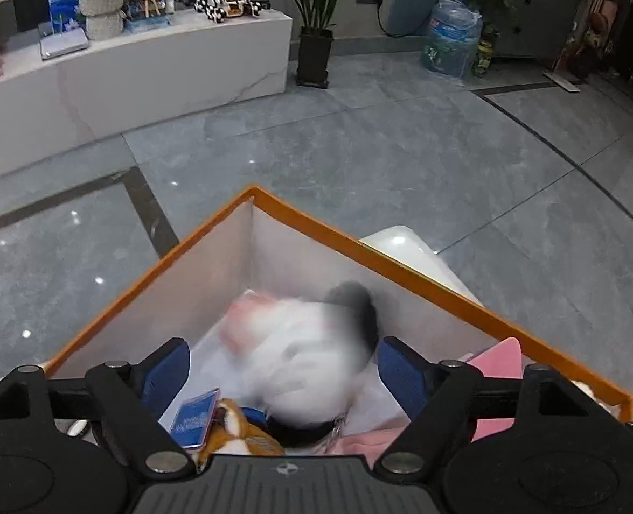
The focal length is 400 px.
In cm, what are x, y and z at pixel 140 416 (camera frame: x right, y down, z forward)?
(-3.6, 3.3, 7.2)

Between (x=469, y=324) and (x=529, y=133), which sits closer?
(x=469, y=324)

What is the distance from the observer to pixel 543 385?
0.084 meters

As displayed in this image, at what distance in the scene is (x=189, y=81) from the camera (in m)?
1.166

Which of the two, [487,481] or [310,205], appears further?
[310,205]

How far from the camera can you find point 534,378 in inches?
3.41

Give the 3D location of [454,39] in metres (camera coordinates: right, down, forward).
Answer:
(0.689, -1.045, 1.664)

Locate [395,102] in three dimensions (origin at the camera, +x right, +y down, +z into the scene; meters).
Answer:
(0.327, -0.622, 1.523)

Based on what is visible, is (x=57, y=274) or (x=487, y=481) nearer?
(x=487, y=481)

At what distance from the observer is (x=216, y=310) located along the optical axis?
296 millimetres

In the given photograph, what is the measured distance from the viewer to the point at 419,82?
1724mm

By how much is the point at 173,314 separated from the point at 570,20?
332.8cm

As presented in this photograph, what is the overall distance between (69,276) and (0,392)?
0.852m

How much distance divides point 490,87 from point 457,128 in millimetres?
698

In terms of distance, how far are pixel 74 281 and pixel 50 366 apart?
73.8cm

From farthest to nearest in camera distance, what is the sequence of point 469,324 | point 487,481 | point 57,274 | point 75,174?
1. point 75,174
2. point 57,274
3. point 469,324
4. point 487,481

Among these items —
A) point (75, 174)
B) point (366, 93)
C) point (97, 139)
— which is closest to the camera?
point (75, 174)

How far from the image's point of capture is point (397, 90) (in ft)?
5.299

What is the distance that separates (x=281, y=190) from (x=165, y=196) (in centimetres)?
30.8

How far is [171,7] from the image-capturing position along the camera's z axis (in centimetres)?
105.1

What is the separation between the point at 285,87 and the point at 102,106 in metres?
0.685

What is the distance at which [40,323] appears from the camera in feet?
2.253

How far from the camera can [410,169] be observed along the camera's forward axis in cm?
121.8
